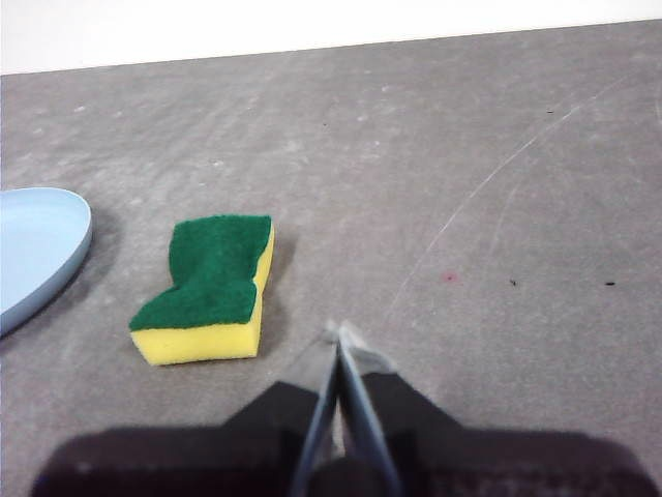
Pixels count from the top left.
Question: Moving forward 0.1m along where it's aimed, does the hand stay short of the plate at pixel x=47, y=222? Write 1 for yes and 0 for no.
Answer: 1

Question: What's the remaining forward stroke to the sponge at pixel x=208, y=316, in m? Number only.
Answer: 0.101

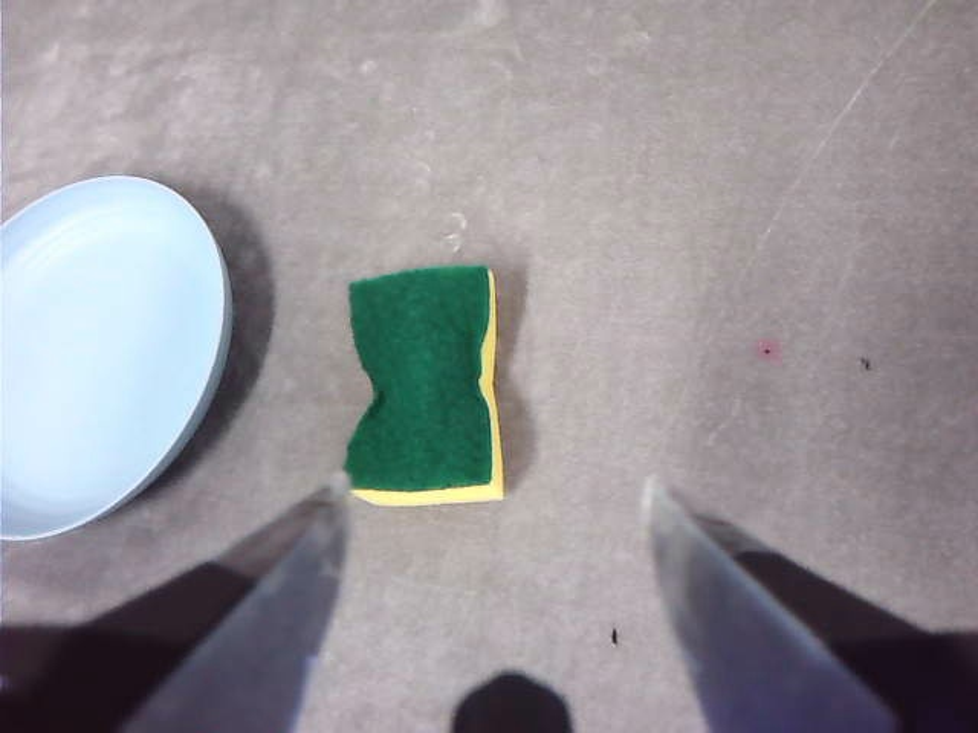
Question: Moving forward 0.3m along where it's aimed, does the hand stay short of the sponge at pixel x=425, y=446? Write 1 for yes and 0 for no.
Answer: 0

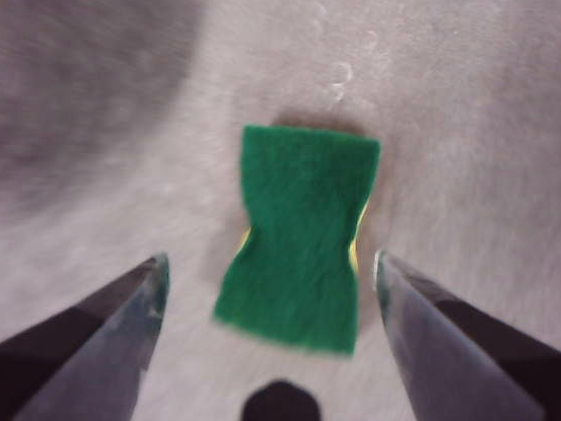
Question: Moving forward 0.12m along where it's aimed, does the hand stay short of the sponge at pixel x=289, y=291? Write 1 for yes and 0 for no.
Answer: 0

